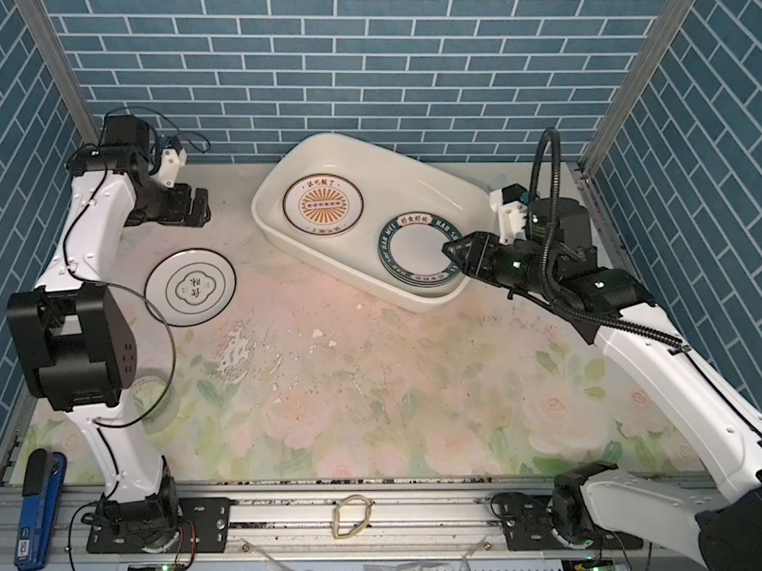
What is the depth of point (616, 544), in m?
0.734
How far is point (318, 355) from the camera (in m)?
0.928
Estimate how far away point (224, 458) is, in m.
0.818
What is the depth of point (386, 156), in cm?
114.1
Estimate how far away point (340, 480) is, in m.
0.817
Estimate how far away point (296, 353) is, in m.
0.928
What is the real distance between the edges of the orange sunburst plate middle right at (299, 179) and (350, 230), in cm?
17.8
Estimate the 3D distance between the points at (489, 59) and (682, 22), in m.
0.352
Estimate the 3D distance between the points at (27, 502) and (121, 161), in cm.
53.1
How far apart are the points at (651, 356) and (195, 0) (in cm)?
89.9
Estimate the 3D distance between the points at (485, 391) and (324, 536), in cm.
35.8
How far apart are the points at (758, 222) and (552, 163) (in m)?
0.466
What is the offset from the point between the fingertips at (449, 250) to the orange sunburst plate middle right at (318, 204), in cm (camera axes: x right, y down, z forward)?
-21.4, -7.5, 34.1
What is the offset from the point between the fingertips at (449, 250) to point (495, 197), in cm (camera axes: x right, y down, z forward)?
5.4, -8.1, -5.2
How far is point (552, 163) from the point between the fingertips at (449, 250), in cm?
25.9
